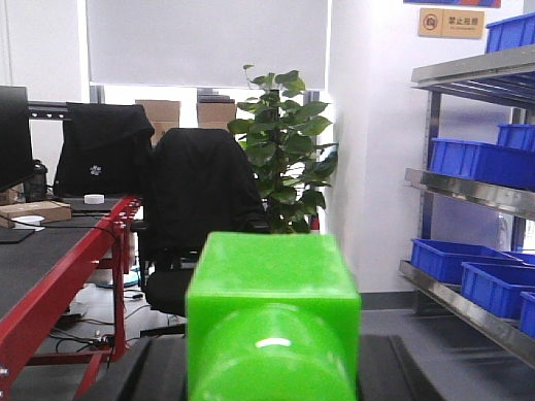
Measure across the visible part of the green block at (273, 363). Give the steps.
Real size ≈ 2.9 cm
Endpoints: (187, 363), (357, 363)
Apparent size = 357 - 187 = 170 px
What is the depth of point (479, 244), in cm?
313.5
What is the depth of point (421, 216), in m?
2.958
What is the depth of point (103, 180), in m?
2.461
